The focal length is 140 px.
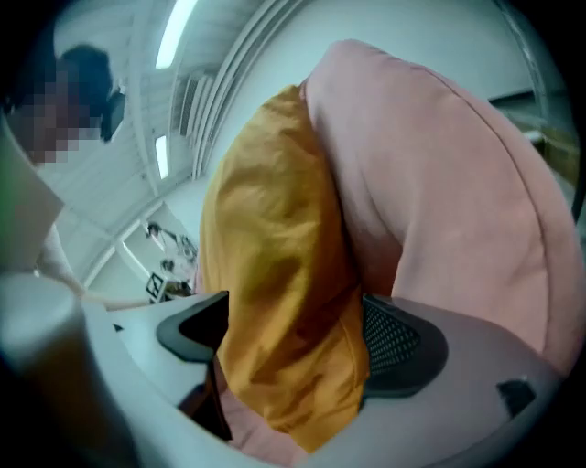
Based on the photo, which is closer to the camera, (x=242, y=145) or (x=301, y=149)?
(x=301, y=149)

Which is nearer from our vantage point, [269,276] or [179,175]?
[269,276]

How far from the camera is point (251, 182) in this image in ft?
0.431

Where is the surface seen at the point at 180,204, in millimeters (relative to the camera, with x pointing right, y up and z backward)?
(-3246, 727, -3362)

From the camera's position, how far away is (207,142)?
2636 millimetres

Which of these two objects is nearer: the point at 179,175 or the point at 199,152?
the point at 199,152

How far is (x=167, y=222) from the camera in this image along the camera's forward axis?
3129 millimetres

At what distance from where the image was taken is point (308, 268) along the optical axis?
100mm

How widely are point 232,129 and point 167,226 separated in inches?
123.28

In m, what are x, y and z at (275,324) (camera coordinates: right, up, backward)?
(-0.014, -0.079, -0.100)

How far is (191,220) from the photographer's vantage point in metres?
3.517

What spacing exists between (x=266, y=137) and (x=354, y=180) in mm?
99

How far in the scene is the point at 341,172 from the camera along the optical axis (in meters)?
0.106

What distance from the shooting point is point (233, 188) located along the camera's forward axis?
0.469ft

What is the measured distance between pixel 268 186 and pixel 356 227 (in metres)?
0.084

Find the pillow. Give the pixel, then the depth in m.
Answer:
[285,302], 0.102 m

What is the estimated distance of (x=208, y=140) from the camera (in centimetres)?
261.2

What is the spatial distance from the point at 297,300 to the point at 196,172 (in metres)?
4.518
